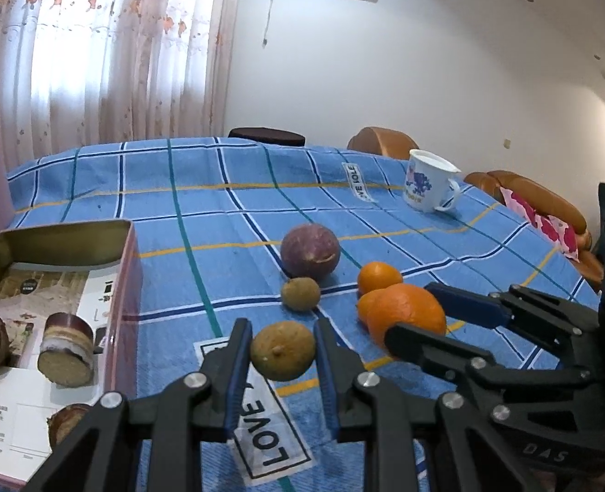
Q1. Please estimate how far the blue checked tablecloth @ (208, 216) lies from the white mug @ (426, 186).
A1. ~14.8 inches

Q2. Can you tell how far the spot at (507, 202) is from the camera?
A2. ~77.7 inches

Q3. The purple passion fruit @ (310, 251) and the small brown round fruit @ (284, 350): distance?
A3. ~5.0 inches

Q4. I'd like the distance from the camera to the small brown round fruit @ (284, 350).
A4. ~3.9 inches

Q5. Distance of the pink tin box @ (126, 272) relative to the spot at (217, 101)?
A5. ~94.6 inches

